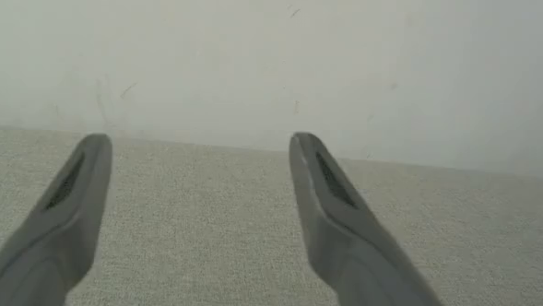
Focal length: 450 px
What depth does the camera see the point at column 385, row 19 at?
around 57.9 centimeters
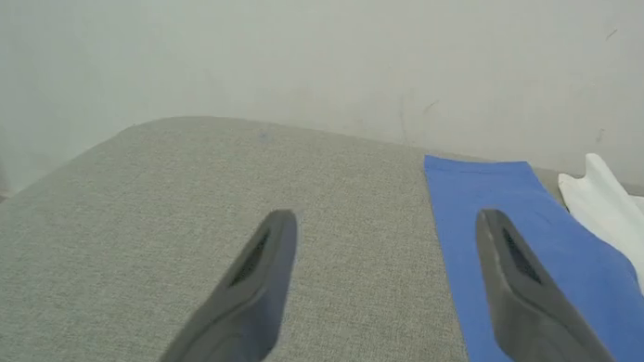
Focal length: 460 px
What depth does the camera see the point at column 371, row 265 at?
around 29.9 centimeters
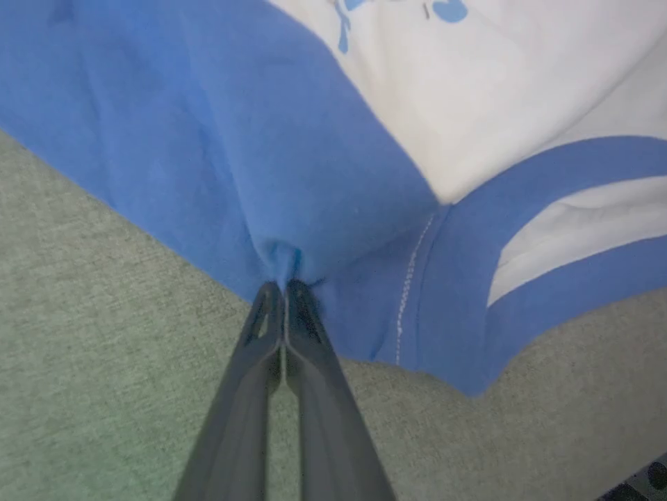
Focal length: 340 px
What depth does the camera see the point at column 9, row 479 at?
around 8.9 centimeters
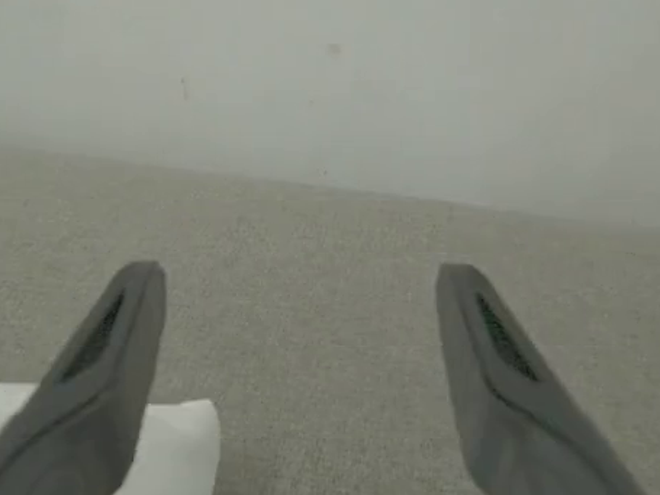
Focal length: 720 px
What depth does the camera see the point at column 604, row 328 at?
around 36.0 centimeters
